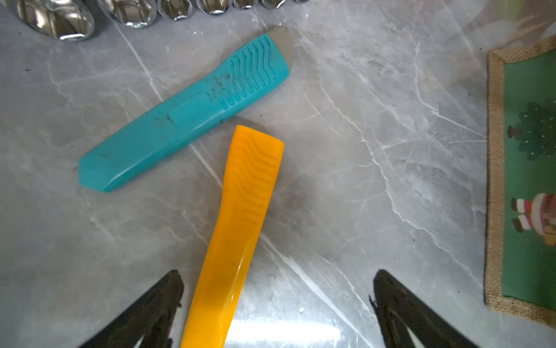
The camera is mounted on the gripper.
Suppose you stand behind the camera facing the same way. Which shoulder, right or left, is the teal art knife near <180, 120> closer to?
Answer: Left.
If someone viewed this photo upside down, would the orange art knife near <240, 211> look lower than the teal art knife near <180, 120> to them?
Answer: No.
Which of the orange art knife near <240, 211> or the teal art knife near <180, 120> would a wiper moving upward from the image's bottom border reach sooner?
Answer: The orange art knife.
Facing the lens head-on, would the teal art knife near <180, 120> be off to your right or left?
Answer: Right.
